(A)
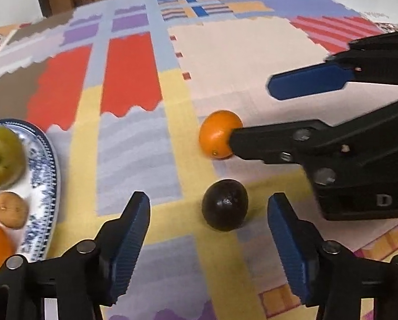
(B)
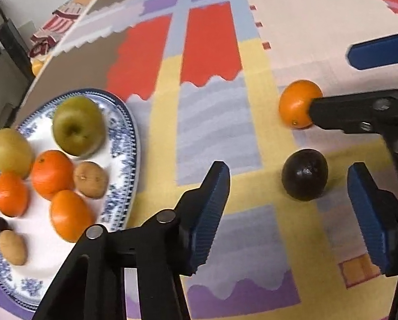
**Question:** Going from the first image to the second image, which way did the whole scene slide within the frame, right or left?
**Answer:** right

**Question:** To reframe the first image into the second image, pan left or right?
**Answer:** left

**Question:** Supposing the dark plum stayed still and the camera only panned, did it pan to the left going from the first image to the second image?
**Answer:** yes

